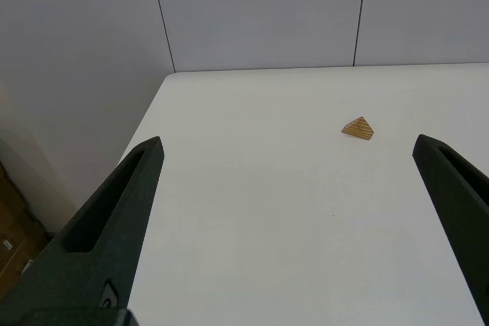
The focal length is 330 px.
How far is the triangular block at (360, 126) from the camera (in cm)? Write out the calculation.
Physical size ≈ 4.2 cm
Endpoints: (348, 123), (373, 130)
Apparent size = √((373 − 348)² + (130 − 123)²) = 26 px
Depth = focal length × physical size ÷ apparent size = 330 × 4.2 ÷ 26 = 53.3 cm
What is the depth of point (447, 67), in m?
0.71
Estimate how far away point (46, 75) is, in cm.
73.2
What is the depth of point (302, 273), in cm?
35.5
